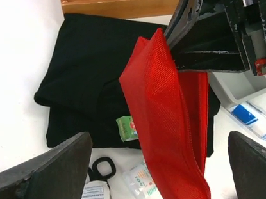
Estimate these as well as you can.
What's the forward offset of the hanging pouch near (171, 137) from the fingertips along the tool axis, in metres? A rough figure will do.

0.01

